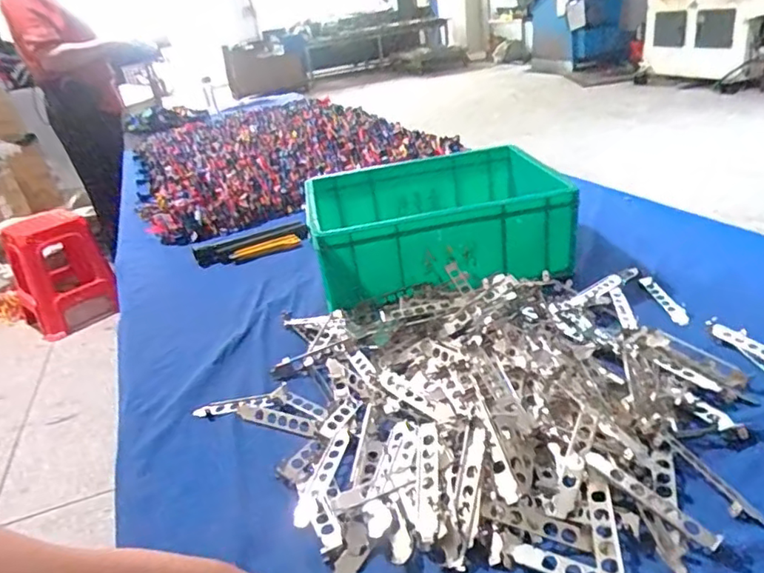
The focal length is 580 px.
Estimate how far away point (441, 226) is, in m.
0.947
